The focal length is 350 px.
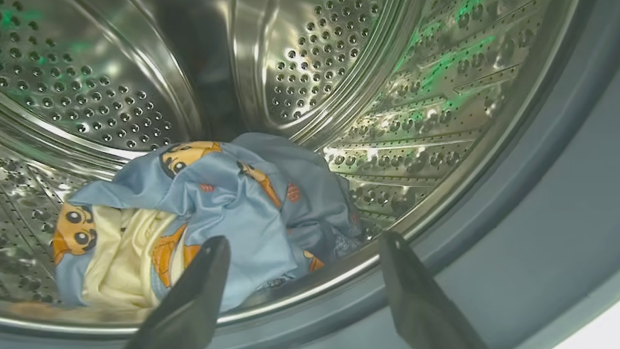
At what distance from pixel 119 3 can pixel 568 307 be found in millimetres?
401

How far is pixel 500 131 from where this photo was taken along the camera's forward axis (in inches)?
6.32

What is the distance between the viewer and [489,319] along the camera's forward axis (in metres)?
0.135

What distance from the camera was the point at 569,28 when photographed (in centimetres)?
12.6

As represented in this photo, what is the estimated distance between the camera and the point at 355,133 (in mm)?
419

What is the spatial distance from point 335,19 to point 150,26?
18.9 centimetres

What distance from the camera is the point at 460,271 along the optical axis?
15.3cm

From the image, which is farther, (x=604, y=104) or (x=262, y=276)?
(x=262, y=276)

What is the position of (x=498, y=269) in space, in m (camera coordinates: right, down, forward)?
(0.079, 0.040, 0.138)

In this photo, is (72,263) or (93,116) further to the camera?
(93,116)

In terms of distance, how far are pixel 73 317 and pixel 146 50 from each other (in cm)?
27.3

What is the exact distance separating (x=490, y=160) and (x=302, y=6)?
28.5 centimetres

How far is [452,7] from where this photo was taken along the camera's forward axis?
33.4 centimetres

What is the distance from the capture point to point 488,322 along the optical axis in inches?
5.33

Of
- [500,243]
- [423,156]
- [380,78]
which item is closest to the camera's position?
[500,243]

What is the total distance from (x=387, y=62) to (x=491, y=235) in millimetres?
311

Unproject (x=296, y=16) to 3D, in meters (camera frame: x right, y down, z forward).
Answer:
(-0.013, -0.165, 0.377)

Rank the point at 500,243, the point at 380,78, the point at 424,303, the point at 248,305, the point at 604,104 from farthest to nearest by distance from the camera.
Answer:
the point at 380,78 > the point at 248,305 > the point at 500,243 > the point at 604,104 > the point at 424,303

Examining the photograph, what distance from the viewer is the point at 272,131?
43.5 centimetres

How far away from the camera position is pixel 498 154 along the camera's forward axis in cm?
15.8

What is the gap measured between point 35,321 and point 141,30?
282mm

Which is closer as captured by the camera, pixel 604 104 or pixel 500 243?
pixel 604 104

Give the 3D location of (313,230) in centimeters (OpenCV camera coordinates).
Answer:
(0.3, 4.3, 26.1)
